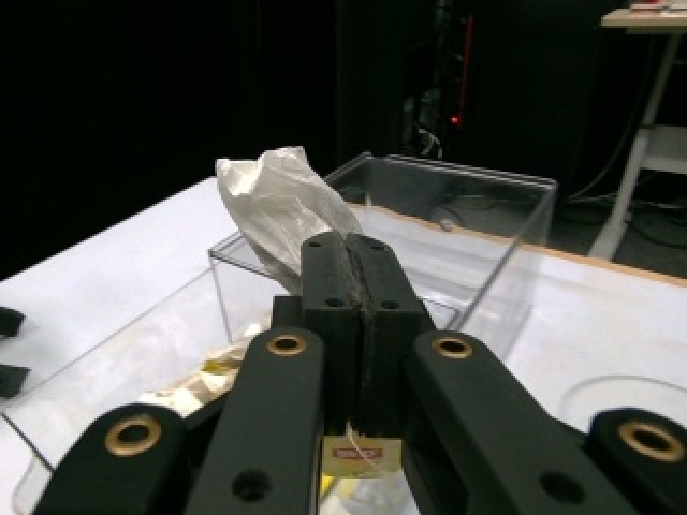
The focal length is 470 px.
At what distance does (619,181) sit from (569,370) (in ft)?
6.06

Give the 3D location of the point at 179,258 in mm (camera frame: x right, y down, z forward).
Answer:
(-180, 1, 497)

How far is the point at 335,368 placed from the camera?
3.21 inches

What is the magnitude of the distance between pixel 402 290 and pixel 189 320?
22.2 cm

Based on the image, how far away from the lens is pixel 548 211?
0.33 meters

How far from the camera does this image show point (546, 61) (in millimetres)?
1525

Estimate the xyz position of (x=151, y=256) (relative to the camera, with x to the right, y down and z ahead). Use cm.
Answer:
(-21.4, -0.1, 50.2)

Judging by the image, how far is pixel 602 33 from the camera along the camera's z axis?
1350mm

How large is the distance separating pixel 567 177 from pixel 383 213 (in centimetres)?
137.0

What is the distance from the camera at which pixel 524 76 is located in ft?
5.29

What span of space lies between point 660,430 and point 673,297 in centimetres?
41.1

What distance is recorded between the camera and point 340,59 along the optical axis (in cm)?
146.1

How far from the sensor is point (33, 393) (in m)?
0.20

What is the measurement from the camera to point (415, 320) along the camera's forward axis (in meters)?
0.08

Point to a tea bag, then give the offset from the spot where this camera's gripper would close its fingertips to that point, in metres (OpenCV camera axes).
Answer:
(280, 211), offset (-0.017, -0.019, 0.018)

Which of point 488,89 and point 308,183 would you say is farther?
point 488,89

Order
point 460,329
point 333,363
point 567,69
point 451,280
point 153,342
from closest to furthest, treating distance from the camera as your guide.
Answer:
point 333,363 < point 460,329 < point 153,342 < point 451,280 < point 567,69

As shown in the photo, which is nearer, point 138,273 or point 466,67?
point 138,273
